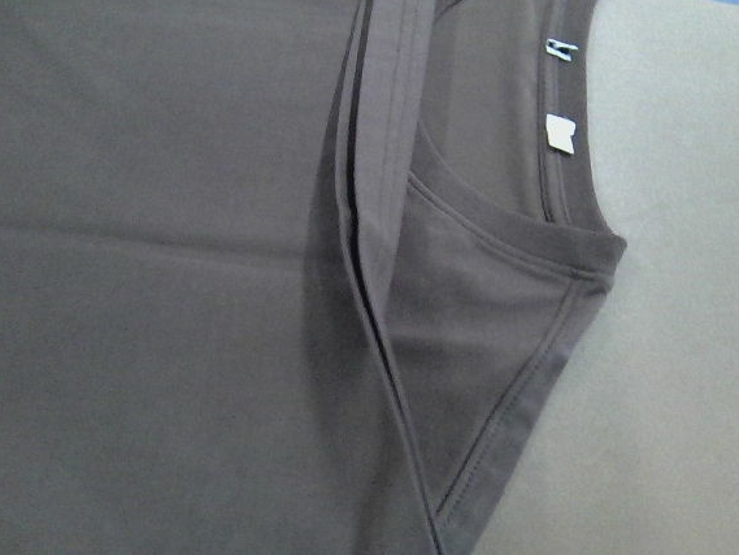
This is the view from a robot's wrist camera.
Out of the point at x=46, y=1 and the point at x=731, y=477, closest to the camera is the point at x=731, y=477.
The range from the camera to the point at x=416, y=199 is 244 mm.
Measured point to point, the point at x=12, y=194 and the point at x=731, y=477 are 278 mm apart.
The point at x=122, y=91 is at a depth of 254 mm.
In camera coordinates, the point at x=78, y=451 has a depth of 187 mm.
Relative to the camera, the point at x=12, y=194 sits at a depth of 226 mm.
